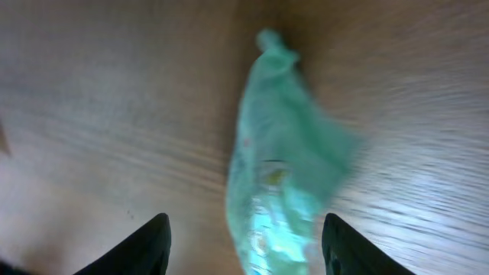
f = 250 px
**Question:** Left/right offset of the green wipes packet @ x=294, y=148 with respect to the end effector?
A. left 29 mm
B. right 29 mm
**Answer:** B.

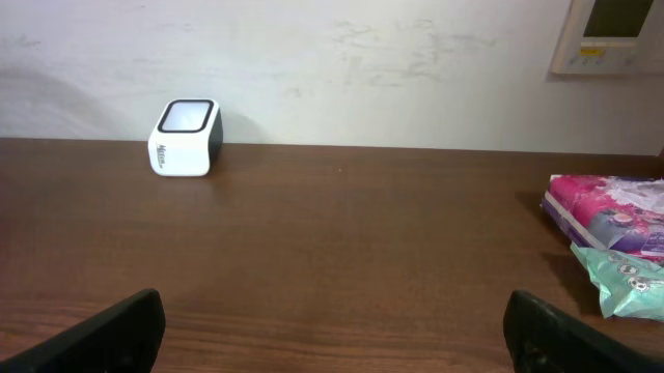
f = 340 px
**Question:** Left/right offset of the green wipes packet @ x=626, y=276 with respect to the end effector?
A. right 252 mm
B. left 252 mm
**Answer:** A.

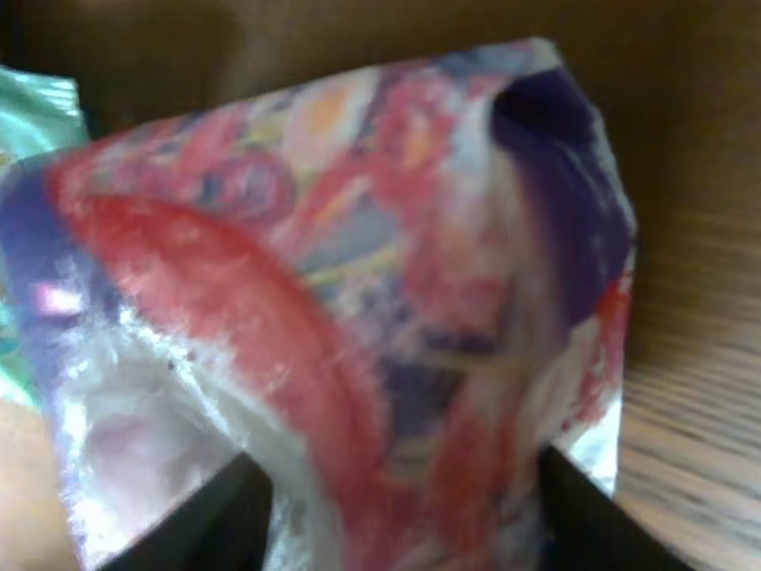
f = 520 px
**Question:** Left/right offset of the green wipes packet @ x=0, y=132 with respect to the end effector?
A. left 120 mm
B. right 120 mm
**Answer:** A.

